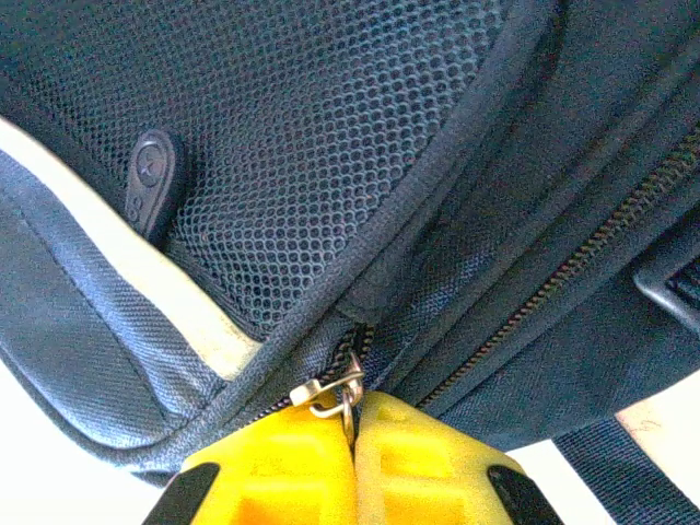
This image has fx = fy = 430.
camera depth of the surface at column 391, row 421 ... 3.1 inches.
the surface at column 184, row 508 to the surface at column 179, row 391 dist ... 1.9 inches.
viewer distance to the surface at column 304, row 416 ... 3.1 inches.
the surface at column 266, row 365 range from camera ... 3.2 inches.
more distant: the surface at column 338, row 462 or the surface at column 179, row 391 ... The surface at column 179, row 391.
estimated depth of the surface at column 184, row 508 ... 2.1 inches.
